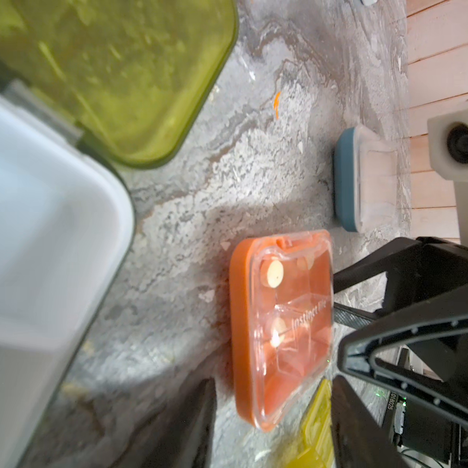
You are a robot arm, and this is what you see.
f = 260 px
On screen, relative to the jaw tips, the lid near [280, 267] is higher.
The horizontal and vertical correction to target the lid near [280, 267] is 3 millimeters right and 30 millimeters up.
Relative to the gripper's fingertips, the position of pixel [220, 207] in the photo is higher.
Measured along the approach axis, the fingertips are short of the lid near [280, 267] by 29 millimeters.
